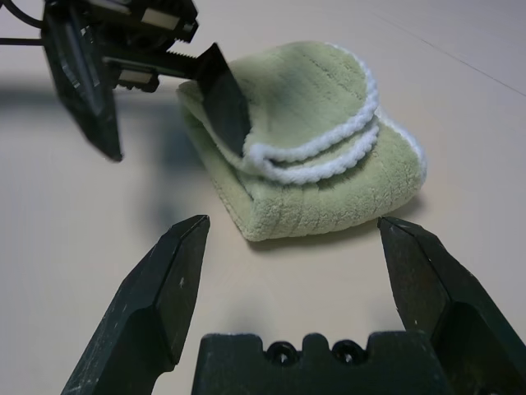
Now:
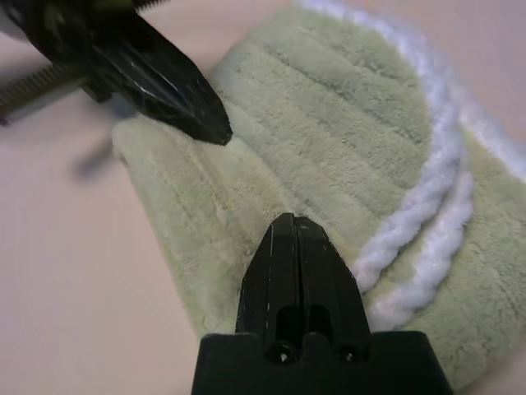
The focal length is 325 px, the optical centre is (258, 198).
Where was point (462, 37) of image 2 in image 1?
[394, 85]
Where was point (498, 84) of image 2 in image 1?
[410, 110]
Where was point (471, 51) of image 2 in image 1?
[398, 93]
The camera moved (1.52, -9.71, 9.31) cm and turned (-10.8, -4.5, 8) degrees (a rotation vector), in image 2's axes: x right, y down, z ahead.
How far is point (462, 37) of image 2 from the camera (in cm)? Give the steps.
Match in image 1: (394, 85)
Lens distortion: small
Without the rotation = (394, 85) rotated by (10.8, 4.5, -8) degrees = (416, -18)
Parallax in y = -18 − 37 = -55 px
Pixels from centre = -18 − 198 = -216 px
Depth = (focal length × move down − pixels from centre × move ahead) / parallax = (325 × (-9.71) − (-216) × 9.31) / (-55) = (-3155.75 − (-2010.96)) / (-55) = -1144.79 / (-55) = 20.8 cm
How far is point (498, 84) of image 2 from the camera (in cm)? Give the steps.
Match in image 1: (410, 110)
Lens distortion: small
Without the rotation = (410, 110) rotated by (10.8, 4.5, -8) degrees = (436, 9)
Parallax in y = 9 − 84 = -75 px
Pixels from centre = 9 − 198 = -189 px
Depth = (focal length × move down − pixels from centre × move ahead) / parallax = (325 × (-9.71) − (-189) × 9.31) / (-75) = (-3155.75 − (-1759.59)) / (-75) = -1396.16 / (-75) = 18.6 cm
